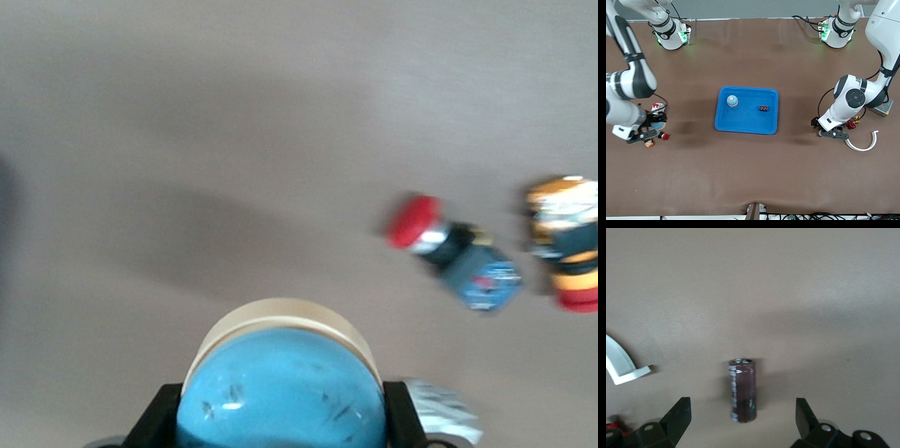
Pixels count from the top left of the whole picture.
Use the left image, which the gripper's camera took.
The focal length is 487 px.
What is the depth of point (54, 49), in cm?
29.0
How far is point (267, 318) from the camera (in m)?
0.14
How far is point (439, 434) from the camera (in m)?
0.30
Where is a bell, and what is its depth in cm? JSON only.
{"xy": [280, 420], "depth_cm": 11.5}
